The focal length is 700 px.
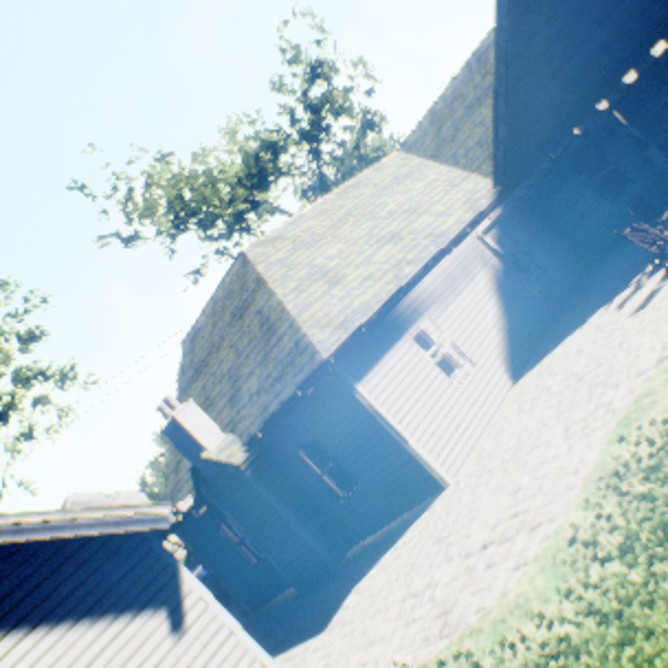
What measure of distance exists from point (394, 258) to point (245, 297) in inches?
187

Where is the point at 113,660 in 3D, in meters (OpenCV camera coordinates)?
(-2.86, 4.21, 9.93)

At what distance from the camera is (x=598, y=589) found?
21.4 feet

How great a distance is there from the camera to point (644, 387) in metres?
9.40

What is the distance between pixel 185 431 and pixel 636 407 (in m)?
11.2

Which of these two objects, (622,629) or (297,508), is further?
(297,508)

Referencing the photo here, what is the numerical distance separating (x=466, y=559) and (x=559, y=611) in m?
3.23

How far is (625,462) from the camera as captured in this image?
802 centimetres

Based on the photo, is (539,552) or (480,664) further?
(539,552)

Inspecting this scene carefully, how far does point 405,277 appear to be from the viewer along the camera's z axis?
1632 cm

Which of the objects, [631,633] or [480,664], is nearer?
[631,633]

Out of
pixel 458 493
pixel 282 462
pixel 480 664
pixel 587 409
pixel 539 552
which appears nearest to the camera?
pixel 480 664

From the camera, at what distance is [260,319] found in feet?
59.7

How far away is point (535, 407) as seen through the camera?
13.3 m

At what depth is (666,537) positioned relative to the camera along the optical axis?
6139mm

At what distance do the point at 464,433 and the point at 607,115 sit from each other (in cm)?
782

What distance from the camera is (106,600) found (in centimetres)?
1024

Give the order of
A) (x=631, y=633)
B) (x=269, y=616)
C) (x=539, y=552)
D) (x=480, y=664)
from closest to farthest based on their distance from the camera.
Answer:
1. (x=631, y=633)
2. (x=480, y=664)
3. (x=539, y=552)
4. (x=269, y=616)

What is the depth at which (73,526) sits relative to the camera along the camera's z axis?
1000cm

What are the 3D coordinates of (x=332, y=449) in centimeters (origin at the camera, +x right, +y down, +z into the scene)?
(4, 240, 1557)

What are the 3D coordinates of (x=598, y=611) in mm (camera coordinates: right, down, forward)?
(2250, 2300, 6066)

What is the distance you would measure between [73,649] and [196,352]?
46.6 ft

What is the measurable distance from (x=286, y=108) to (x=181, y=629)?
3826cm
